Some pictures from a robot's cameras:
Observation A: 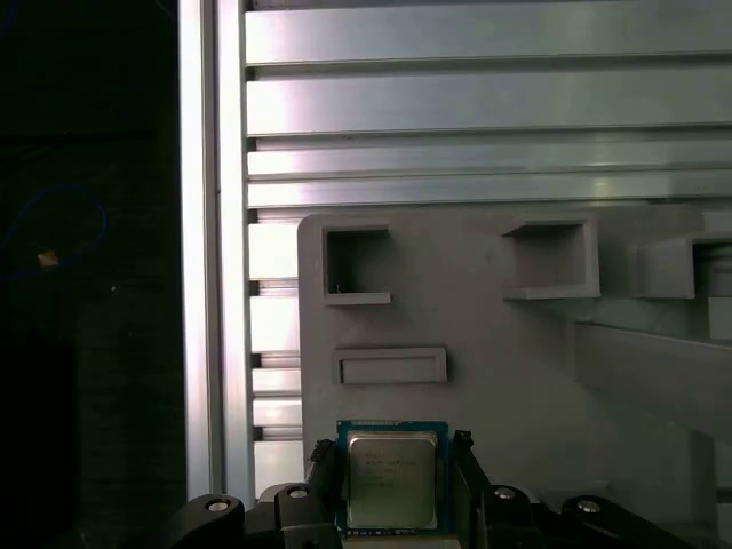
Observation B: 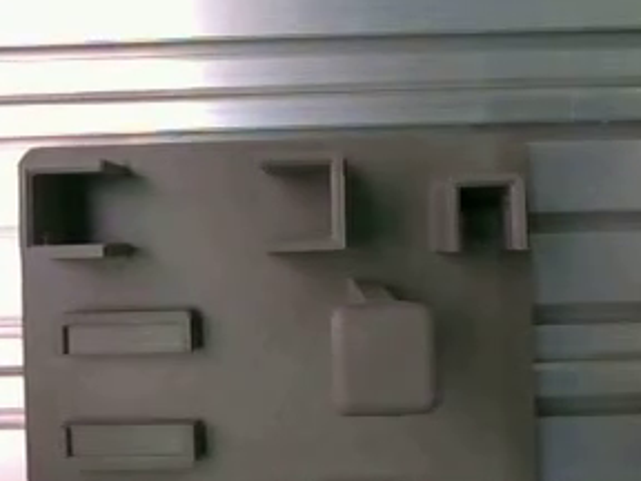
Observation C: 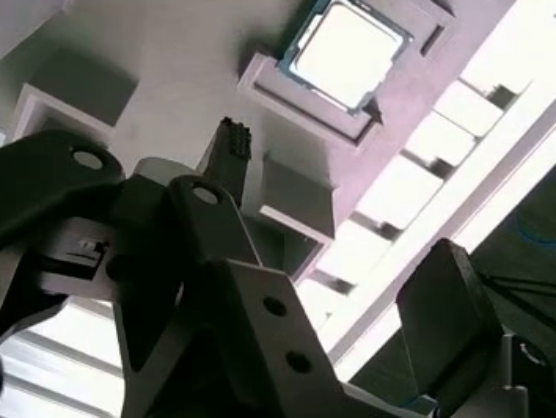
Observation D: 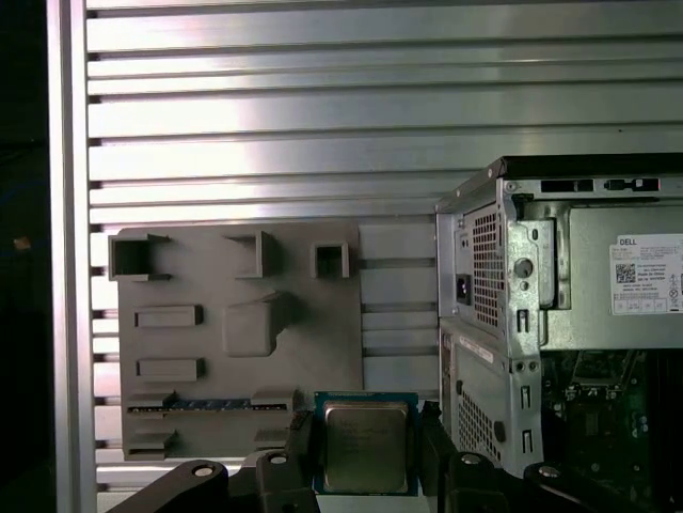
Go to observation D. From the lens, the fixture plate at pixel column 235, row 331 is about 239 millimetres away.
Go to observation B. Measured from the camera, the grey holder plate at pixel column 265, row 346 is 379 millimetres away.
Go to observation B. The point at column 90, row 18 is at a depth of 389 millimetres.
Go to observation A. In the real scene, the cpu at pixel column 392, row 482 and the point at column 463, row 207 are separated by 158 millimetres, point to point.
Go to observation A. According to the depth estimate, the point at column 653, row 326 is 240 millimetres from the camera.
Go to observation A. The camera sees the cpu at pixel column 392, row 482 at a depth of 140 millimetres.
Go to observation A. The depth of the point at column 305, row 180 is 253 millimetres.
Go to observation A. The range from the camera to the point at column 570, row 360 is 240 millimetres.
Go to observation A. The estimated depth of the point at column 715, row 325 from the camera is 247 millimetres.
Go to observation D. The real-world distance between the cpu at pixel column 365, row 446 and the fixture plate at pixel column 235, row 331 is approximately 117 millimetres.
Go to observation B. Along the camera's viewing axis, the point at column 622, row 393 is 383 millimetres out.
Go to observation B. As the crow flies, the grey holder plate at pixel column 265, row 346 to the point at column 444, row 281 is 81 millimetres.
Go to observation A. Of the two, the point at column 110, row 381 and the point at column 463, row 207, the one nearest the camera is the point at column 463, row 207.
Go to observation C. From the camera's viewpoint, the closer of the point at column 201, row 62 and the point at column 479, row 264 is the point at column 201, row 62.
